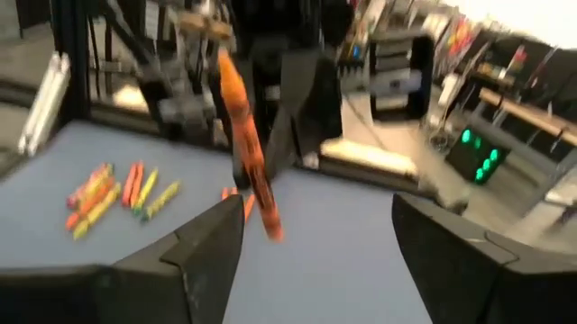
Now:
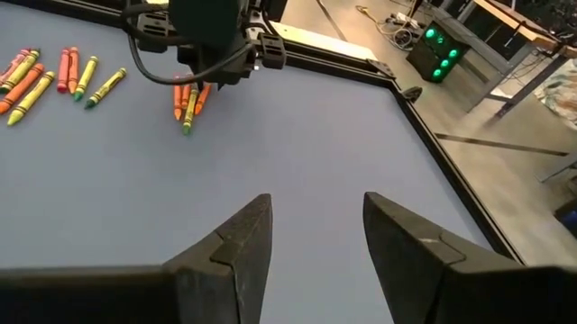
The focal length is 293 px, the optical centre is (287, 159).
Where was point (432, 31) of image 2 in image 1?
[468, 136]
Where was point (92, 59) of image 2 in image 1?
[154, 172]
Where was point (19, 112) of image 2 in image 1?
[85, 226]
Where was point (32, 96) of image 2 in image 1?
[99, 210]
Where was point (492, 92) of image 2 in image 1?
[547, 196]
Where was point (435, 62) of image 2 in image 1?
[475, 164]
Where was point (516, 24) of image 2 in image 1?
[557, 131]
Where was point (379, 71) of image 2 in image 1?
[419, 183]
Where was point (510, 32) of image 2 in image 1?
[553, 138]
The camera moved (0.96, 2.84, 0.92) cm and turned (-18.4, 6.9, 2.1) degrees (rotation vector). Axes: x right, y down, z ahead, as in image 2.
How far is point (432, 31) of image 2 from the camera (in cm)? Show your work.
Match in image 1: (468, 136)
Lens distortion: small
Without the rotation = (468, 136) rotated by (18.4, -6.9, -2.1) degrees = (432, 34)
Shift in y = 34 - 31 = 3 px, too small to triangulate
Depth by eye ≈ 314.9 cm
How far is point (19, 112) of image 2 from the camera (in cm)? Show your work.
Match in image 1: (85, 226)
Lens distortion: small
Without the rotation = (85, 226) rotated by (18.4, -6.9, -2.1) degrees = (36, 141)
Shift in y = 141 - 112 = 29 px
Pixels from centre = 141 - 159 = -18 px
Depth = (focal length * move down - pixels from centre * move ahead) / shift = (293 * 2.84 - (-18) * 0.92) / 29 = (832.12 - (-16.56)) / 29 = 848.68 / 29 = 29.3 cm
